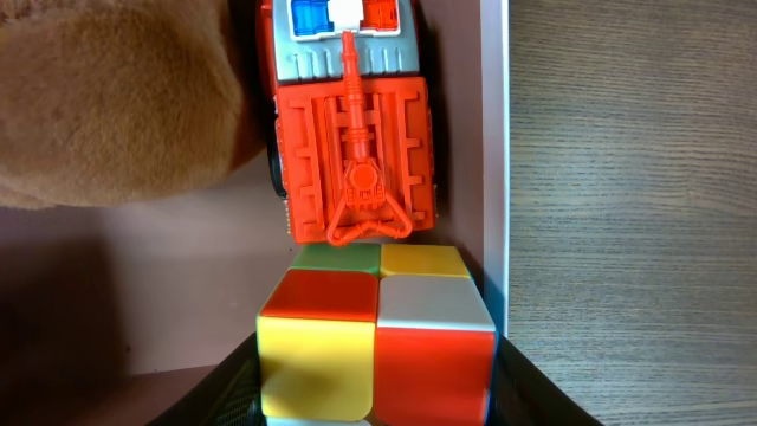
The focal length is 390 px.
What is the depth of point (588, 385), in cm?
22.3
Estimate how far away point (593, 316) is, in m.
0.216
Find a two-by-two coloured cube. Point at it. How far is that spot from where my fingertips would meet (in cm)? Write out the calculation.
Where the fingertips would meet: at (375, 350), depth ~ 9.5 cm
Two-by-two coloured cube: at (316, 318), depth ~ 7.8 cm
Ahead = object depth - fingertip depth = 7.8 - 9.5 = -1.7 cm
Right of the fingertips ~ -1.2 cm
Down from the fingertips ~ -1.2 cm
Straight-line distance = sqrt(ahead**2 + right**2 + down**2) = sqrt((-1.7)**2 + (-1.2)**2 + (-1.2)**2) = 2.4 cm
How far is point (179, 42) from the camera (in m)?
0.102
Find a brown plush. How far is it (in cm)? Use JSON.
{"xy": [130, 128], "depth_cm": 10.1}
